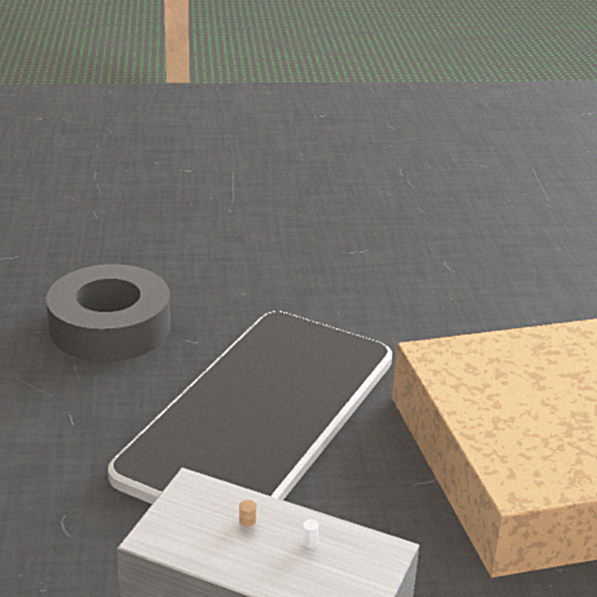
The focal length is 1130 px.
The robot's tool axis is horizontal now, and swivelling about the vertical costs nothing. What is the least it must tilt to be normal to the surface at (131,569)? 0°.
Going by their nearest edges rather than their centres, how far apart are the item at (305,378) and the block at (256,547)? 36 mm.
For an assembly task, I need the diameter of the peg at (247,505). 6 mm.
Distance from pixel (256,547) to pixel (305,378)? 177 mm.
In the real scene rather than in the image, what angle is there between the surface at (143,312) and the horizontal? 1°.
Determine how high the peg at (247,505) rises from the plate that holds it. 6 mm.
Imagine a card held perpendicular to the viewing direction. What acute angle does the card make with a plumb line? 32°.
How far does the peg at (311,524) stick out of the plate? 8 mm.
